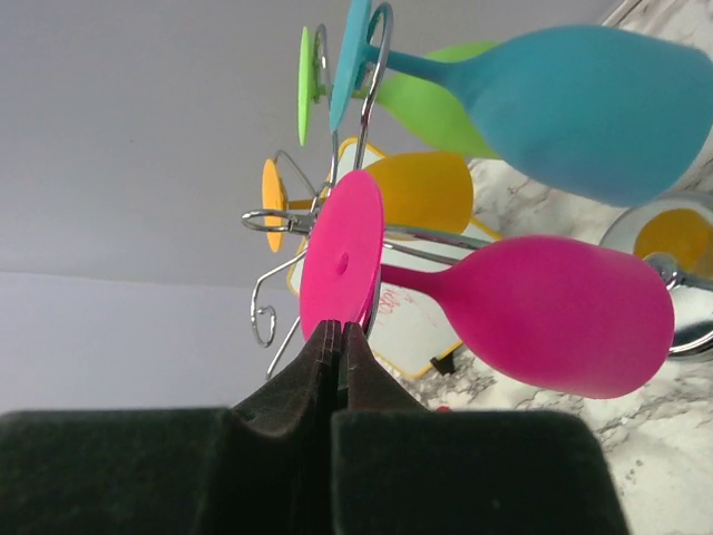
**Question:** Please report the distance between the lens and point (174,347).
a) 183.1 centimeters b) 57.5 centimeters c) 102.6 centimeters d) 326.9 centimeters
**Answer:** c

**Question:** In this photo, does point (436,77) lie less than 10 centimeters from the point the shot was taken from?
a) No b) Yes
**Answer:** a

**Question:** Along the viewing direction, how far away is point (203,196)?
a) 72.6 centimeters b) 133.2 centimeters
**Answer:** a

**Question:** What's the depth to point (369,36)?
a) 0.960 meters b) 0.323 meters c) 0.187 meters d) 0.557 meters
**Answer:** c

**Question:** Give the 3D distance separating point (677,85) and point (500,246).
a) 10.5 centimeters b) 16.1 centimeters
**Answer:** a

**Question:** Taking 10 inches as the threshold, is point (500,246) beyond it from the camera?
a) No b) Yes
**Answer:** a

